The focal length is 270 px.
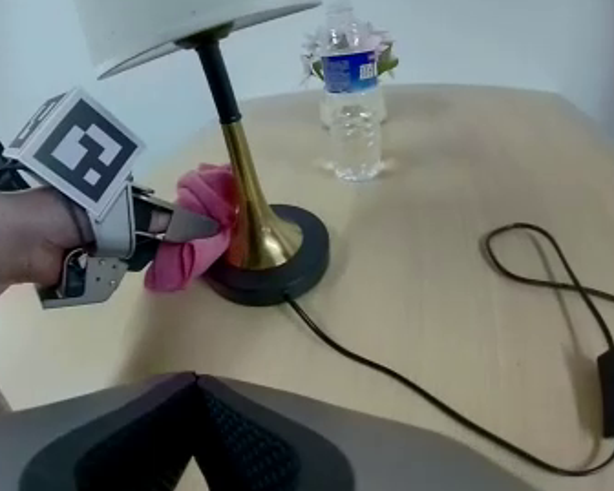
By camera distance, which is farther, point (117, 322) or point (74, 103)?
point (117, 322)

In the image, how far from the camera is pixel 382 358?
0.21 meters

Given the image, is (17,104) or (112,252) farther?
(17,104)

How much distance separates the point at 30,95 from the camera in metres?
0.96

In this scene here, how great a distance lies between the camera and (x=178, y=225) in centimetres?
21.6

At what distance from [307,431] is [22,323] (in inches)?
14.99

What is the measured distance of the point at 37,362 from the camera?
18.3 centimetres

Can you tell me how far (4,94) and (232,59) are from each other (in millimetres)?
1809

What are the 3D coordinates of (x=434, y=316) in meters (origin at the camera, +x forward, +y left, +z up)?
(0.230, -0.105, -0.056)

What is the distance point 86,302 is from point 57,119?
141 mm

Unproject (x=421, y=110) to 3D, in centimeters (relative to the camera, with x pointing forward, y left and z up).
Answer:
(58.8, -26.2, 28.3)

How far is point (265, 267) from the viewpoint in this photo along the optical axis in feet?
0.82

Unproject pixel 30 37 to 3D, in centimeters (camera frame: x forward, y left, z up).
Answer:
(69.8, 128.4, 112.0)

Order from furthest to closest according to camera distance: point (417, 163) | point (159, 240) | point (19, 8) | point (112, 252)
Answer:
point (19, 8) > point (417, 163) > point (159, 240) > point (112, 252)

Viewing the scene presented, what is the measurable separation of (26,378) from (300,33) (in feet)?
3.28

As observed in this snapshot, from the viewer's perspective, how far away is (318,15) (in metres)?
0.68

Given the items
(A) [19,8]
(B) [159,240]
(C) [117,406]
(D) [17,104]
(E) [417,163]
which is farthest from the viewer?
(D) [17,104]

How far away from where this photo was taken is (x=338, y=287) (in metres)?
0.26

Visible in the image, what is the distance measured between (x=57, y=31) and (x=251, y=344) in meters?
1.56

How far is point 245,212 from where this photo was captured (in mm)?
242

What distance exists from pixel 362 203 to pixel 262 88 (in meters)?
0.73

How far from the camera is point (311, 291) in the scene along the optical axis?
25.7 cm
